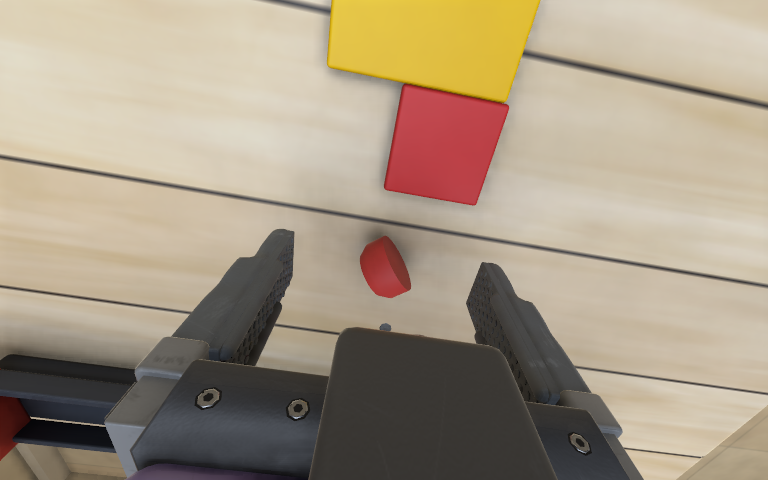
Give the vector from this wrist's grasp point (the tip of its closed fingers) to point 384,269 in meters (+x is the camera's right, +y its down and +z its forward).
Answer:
(0.000, 0.001, 0.007)

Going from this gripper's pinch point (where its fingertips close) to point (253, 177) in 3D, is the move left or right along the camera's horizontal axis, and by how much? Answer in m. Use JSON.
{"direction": "left", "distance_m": 0.077}

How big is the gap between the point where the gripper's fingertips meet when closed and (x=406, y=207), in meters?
0.046

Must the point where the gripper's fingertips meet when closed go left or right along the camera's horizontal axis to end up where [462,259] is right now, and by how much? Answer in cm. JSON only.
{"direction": "right", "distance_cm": 5.2}

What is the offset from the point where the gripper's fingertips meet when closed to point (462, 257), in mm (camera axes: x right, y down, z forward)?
(51, -4, 42)

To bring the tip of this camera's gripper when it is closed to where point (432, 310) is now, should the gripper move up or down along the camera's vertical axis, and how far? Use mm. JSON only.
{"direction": "down", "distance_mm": 37}

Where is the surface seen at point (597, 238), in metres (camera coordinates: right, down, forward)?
(0.136, -0.001, 0.192)

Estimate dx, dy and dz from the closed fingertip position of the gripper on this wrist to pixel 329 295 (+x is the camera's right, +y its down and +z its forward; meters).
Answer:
(-0.040, 0.025, 0.058)

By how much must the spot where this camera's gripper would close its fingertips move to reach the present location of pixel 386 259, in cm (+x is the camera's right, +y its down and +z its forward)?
(0.1, -0.5, 0.7)

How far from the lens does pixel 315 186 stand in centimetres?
17.8

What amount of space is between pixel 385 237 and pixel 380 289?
1.27 inches

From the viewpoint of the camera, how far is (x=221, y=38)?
5.69 inches

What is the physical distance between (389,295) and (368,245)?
3.2 centimetres

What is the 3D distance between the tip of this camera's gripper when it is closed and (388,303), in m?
0.068

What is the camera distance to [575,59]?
0.481 ft

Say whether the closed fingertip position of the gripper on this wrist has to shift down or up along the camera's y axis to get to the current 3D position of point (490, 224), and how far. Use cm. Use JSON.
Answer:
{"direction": "up", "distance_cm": 2.5}

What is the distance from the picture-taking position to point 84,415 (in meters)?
0.256

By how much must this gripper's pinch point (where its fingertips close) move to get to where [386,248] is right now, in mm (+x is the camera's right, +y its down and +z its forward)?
(1, -10, 14)

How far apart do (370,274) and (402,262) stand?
0.107ft

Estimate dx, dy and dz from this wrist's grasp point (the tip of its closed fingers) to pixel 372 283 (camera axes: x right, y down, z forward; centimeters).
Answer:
(-0.7, 0.9, 1.2)
